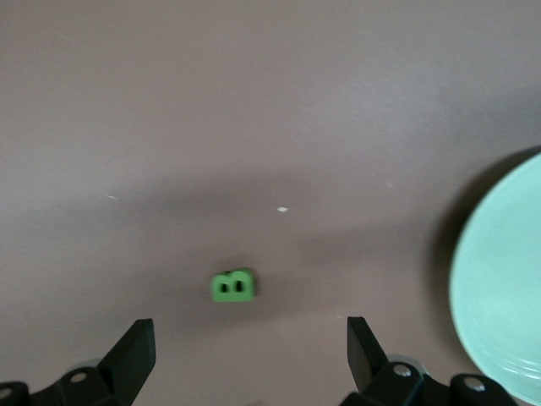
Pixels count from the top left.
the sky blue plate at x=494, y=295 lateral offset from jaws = Right by 17.9 centimeters.
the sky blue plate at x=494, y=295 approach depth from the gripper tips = 7.7 centimeters.
